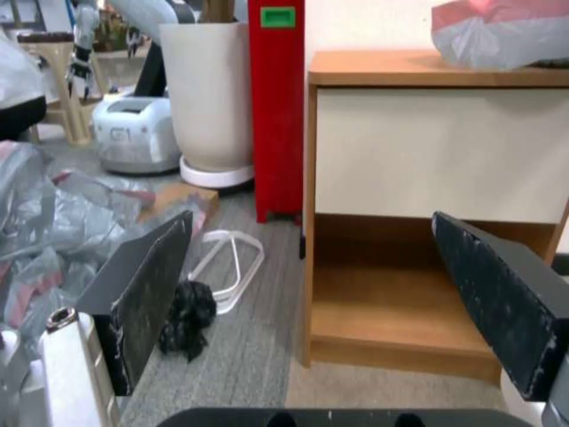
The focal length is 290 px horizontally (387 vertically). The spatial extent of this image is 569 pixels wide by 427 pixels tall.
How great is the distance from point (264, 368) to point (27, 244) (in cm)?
54.1

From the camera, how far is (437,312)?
1.974 ft

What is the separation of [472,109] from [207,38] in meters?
0.783

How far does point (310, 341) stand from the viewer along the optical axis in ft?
1.893

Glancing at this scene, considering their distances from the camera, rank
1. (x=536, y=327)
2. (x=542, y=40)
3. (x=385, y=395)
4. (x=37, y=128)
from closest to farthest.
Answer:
(x=536, y=327) → (x=542, y=40) → (x=385, y=395) → (x=37, y=128)

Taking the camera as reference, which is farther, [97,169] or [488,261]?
[97,169]

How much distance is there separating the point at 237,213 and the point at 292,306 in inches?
16.68

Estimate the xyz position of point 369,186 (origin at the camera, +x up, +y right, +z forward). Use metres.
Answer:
(0.030, 0.128, 0.439)

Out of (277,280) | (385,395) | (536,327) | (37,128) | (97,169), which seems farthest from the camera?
(37,128)

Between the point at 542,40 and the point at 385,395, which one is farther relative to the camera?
the point at 385,395

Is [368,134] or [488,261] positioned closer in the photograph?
[488,261]

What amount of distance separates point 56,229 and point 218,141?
0.516 meters

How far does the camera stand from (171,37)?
93.8 centimetres

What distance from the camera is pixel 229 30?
916mm

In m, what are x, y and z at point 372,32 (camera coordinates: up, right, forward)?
(0.313, 0.203, 0.672)

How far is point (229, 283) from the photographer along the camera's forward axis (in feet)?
2.557

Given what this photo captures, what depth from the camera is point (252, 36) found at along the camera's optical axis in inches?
32.28

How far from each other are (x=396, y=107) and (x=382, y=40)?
34.7cm

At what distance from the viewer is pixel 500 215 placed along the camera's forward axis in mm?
430

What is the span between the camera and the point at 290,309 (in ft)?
2.327

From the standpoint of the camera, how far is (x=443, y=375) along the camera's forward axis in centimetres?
56.3

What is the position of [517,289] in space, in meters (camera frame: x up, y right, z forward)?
(-0.016, 0.065, 0.081)

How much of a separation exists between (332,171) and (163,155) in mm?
1044
